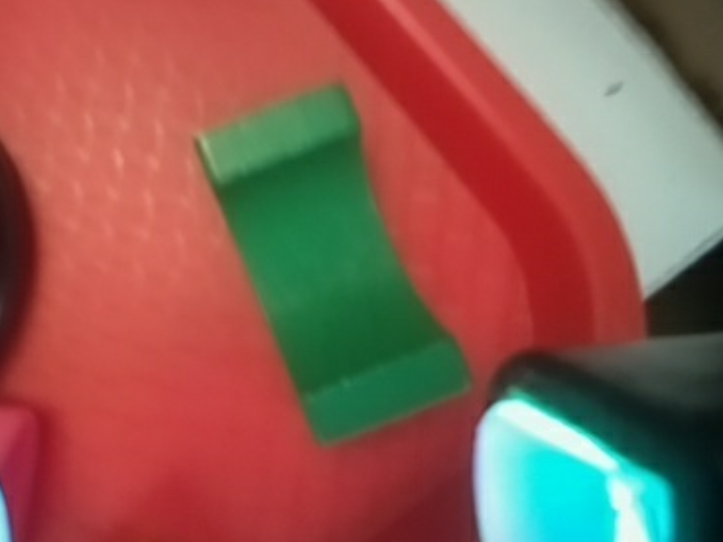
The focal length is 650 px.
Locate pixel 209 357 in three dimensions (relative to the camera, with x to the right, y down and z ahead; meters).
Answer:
(-0.032, 0.019, 0.138)

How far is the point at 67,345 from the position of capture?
13.4 cm

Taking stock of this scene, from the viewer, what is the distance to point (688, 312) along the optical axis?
0.17m

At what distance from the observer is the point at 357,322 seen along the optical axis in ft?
0.43

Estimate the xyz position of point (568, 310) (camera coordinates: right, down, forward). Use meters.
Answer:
(0.043, 0.008, 0.142)

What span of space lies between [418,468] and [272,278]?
52mm

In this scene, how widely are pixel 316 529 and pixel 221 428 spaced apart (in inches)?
1.15

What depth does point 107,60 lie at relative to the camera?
0.14 metres

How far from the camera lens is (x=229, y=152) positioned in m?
0.12

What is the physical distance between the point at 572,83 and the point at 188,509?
0.436 ft

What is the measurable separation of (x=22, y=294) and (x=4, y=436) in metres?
0.03

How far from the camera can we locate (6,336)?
13.1 cm

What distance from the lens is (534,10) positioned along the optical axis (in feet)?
0.54

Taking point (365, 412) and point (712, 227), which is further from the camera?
point (712, 227)

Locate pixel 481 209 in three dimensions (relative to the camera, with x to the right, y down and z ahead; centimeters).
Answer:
(2.7, -1.4, 15.1)

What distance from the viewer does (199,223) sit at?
14.1cm

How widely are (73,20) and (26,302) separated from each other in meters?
0.07

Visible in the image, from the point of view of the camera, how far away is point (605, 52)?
0.17m
